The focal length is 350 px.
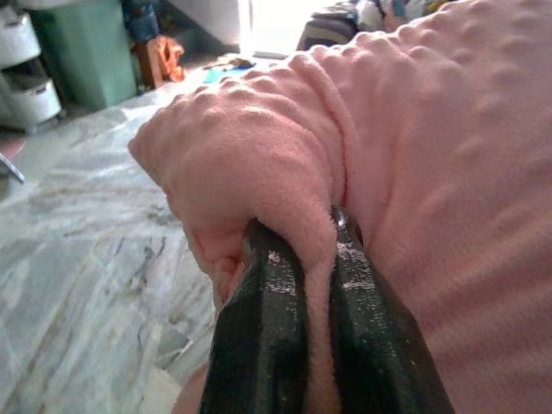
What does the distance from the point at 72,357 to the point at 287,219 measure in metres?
1.076

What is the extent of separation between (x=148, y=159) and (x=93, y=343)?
993 millimetres

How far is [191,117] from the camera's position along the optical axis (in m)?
0.122

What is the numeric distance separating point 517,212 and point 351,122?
0.174 ft

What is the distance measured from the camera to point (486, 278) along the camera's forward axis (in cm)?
8.3

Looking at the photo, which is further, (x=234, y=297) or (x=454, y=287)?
(x=454, y=287)

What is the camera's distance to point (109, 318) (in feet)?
3.283

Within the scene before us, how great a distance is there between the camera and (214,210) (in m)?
0.094

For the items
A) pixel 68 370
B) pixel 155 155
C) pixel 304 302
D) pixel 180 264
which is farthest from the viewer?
pixel 180 264

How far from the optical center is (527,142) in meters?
0.100

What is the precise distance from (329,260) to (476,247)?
0.046 metres

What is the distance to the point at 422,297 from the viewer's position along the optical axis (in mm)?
85

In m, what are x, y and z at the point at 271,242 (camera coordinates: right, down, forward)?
(-0.002, 0.007, 0.072)

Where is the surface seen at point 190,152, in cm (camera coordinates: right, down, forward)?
(-2.6, -1.6, 10.2)

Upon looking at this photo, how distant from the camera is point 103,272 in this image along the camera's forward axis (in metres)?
1.127

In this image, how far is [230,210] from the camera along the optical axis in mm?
88

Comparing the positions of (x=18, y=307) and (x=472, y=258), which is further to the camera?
(x=18, y=307)

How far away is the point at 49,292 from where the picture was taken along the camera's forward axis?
1.067m

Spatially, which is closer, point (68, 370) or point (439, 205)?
point (439, 205)

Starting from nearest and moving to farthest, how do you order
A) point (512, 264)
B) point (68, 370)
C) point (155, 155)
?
1. point (512, 264)
2. point (155, 155)
3. point (68, 370)

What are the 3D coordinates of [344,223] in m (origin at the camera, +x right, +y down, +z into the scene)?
(0.015, 0.004, 0.079)
